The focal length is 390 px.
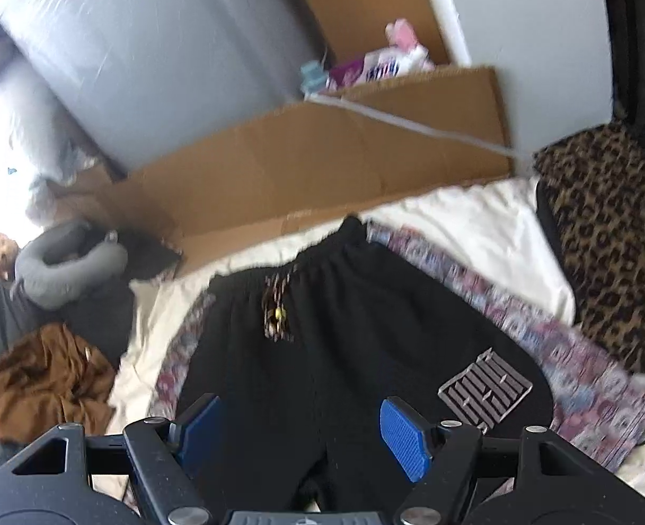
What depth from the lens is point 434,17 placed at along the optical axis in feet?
2.310

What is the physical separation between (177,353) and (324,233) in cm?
32.8

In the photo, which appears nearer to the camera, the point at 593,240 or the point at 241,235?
the point at 593,240

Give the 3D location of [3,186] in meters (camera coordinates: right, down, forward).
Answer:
(-0.791, -0.220, 0.738)

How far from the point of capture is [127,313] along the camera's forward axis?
27.90 inches

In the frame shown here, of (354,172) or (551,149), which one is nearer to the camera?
(551,149)

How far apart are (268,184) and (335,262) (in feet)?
0.815

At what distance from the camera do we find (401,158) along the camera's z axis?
0.639 metres

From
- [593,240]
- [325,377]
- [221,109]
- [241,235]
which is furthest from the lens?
[241,235]

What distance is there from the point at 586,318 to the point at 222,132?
646 millimetres

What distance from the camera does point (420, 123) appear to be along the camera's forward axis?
22.18 inches

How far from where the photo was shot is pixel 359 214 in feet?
2.280

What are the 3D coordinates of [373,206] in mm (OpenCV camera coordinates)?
(92, -102, 708)

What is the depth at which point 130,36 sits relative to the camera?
56.5 centimetres

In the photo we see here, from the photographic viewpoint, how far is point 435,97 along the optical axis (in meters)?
0.526

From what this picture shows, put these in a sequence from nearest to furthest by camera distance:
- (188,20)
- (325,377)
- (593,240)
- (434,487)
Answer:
(434,487) < (593,240) < (325,377) < (188,20)

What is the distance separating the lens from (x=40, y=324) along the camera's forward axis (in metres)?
0.703

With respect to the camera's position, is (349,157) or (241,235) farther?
(241,235)

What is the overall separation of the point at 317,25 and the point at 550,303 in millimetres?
748

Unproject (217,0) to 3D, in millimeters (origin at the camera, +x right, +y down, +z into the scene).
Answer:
(-169, -445, 540)

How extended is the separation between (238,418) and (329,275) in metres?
0.247

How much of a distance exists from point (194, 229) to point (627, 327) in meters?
0.870

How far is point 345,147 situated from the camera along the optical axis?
2.137 ft
